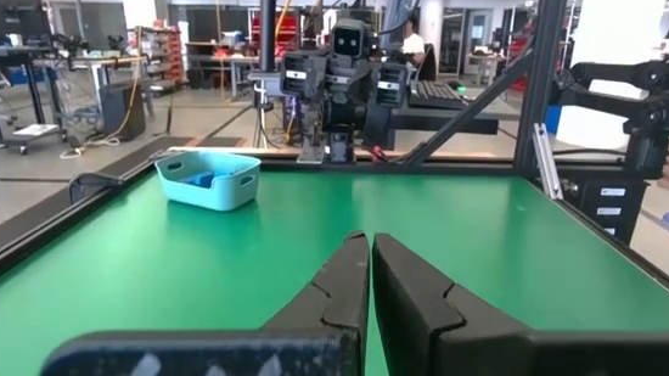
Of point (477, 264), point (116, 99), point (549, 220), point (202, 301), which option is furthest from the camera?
point (116, 99)

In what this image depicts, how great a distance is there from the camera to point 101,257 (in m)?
0.453

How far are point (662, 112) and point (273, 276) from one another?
0.712 metres

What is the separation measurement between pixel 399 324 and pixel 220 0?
570.6 cm

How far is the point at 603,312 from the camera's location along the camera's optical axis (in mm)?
389

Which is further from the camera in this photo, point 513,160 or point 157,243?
point 513,160

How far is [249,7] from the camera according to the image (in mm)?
5007

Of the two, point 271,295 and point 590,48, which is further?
point 590,48

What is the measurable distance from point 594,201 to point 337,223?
0.506m

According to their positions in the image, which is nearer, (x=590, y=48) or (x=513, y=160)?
(x=513, y=160)

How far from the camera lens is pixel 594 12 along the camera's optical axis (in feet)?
10.010

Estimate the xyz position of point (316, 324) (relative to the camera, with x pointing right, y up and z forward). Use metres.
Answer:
(-0.003, -0.021, 0.060)

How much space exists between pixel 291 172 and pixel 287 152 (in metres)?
0.078

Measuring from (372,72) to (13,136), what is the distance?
5.097m

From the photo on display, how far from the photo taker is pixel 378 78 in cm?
58.8

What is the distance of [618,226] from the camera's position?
742 mm

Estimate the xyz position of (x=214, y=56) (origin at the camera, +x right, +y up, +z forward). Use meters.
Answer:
(-1.565, 1.717, 5.102)

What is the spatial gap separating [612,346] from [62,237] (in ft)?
1.963

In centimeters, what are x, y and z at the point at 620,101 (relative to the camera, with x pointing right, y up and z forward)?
(52.4, 15.8, 70.9)

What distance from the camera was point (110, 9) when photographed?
193.67 inches

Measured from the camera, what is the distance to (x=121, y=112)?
15.030 feet

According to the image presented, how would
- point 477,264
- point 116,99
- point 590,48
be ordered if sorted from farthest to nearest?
point 116,99 → point 590,48 → point 477,264

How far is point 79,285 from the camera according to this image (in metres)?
0.400
